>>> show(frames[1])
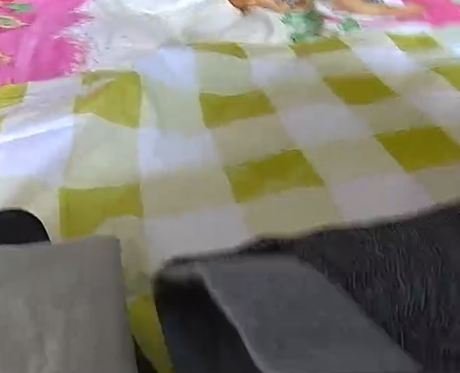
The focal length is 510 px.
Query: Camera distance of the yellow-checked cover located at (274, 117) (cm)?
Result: around 40.3 cm
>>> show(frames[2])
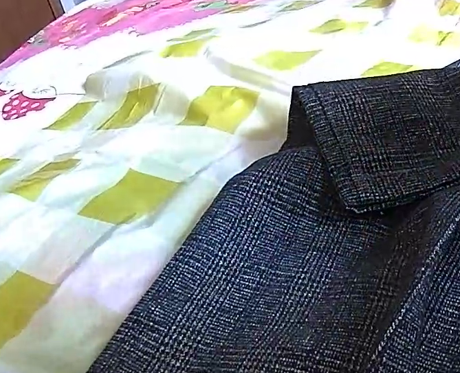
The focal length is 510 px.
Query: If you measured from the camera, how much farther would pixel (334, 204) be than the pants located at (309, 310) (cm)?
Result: around 5.4 cm
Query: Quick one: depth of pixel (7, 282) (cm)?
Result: around 30.2 cm
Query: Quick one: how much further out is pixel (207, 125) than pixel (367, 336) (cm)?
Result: around 20.9 cm
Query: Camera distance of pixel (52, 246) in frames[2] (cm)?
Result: around 32.2 cm
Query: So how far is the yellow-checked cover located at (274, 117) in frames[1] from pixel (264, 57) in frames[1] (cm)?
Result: around 12.9 cm
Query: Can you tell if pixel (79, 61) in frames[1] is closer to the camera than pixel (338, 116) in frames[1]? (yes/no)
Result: no
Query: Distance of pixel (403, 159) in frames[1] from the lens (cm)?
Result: around 33.6 cm
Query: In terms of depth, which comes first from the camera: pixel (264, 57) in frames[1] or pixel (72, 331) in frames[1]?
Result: pixel (72, 331) in frames[1]
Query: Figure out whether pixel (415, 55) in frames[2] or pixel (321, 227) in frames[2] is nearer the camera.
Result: pixel (321, 227) in frames[2]
